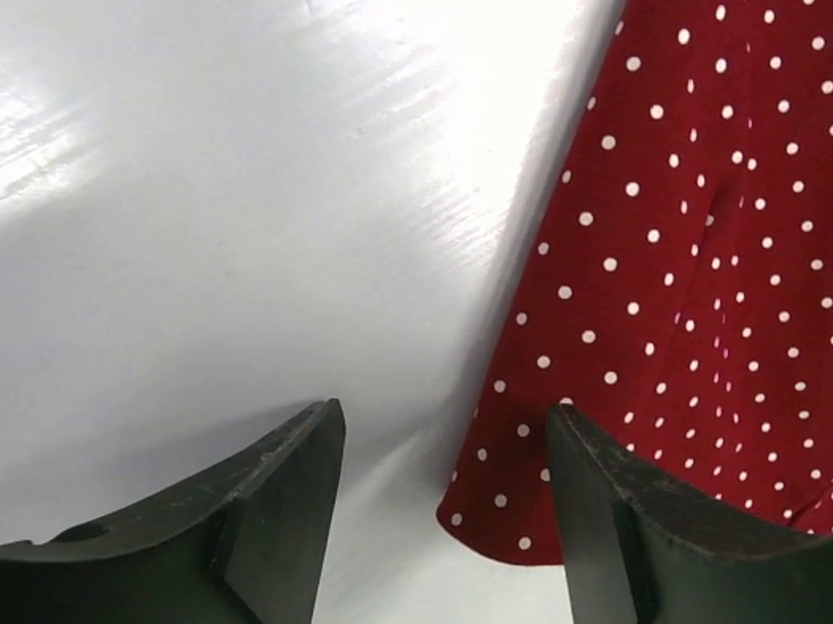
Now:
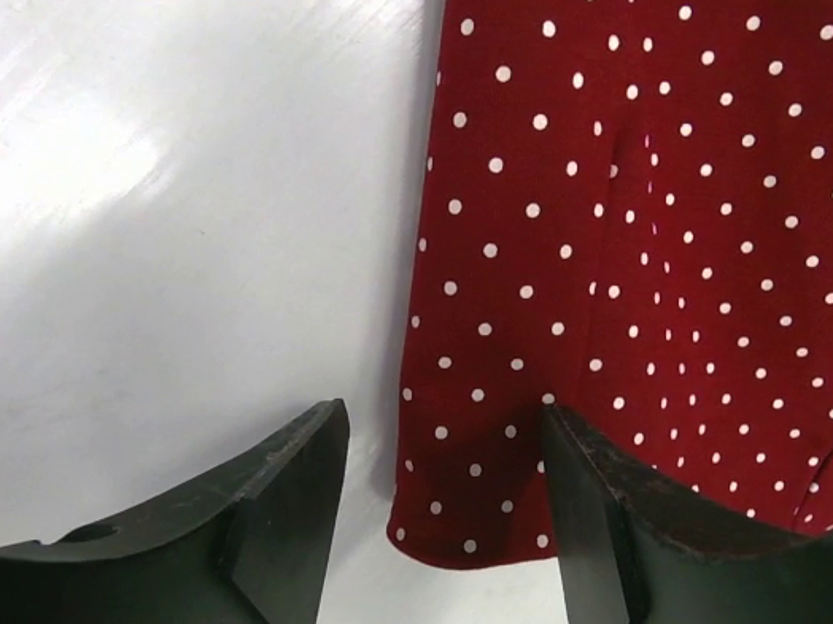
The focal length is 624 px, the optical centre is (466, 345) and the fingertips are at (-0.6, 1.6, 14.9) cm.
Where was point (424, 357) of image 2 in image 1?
[524, 353]
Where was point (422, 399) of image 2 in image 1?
[513, 393]
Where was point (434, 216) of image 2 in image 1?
[561, 224]
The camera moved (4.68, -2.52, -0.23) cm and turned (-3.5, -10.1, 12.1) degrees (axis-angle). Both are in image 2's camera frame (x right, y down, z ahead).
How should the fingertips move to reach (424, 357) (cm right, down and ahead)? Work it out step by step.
In image 1: (524, 353)
Lens distortion: small
With the camera's turn undone = (524, 353) rotated by (3.5, 10.1, -12.1) degrees = (634, 290)
Parallax in x = 634 − 424 = 210 px
Pixels from centre = 634 − 466 = 168 px
Depth = (focal length × move right − pixels from centre × move ahead) ÷ parallax = (624 × 4.68 − 168 × (-0.23)) ÷ 210 = (2920.32 − (-38.64)) ÷ 210 = 2958.96 ÷ 210 = 14.1 cm
Right of the camera = (x − centre x) × depth ÷ focal length = (424 − 466) × 14.1 ÷ 624 = -0.9 cm
Down from the camera = (y − centre y) × depth ÷ focal length = (357 − 345) × 14.1 ÷ 624 = 0.3 cm
From the fingertips = (right, down, depth) − fingertips = (-0.9, 0.3, 14.1) − (-0.6, 1.6, 14.9) = (-0.3, -1.3, -0.8) cm
Between the fingers? maybe
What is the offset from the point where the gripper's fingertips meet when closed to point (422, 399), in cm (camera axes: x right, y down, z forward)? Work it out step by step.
In image 1: (513, 393)
Lens distortion: small
With the camera's turn undone = (513, 393) rotated by (3.5, 10.1, -12.1) degrees = (631, 333)
Parallax in x = 631 − 422 = 209 px
Pixels from centre = 631 − 466 = 165 px
Depth = (focal length × move right − pixels from centre × move ahead) ÷ parallax = (624 × 4.68 − 165 × (-0.23)) ÷ 209 = (2920.32 − (-37.95)) ÷ 209 = 2958.27 ÷ 209 = 14.2 cm
Right of the camera = (x − centre x) × depth ÷ focal length = (422 − 466) × 14.2 ÷ 624 = -1.0 cm
Down from the camera = (y − centre y) × depth ÷ focal length = (399 − 345) × 14.2 ÷ 624 = 1.2 cm
From the fingertips = (right, down, depth) − fingertips = (-1.0, 1.2, 14.2) − (-0.6, 1.6, 14.9) = (-0.4, -0.4, -0.7) cm
Between the fingers? yes
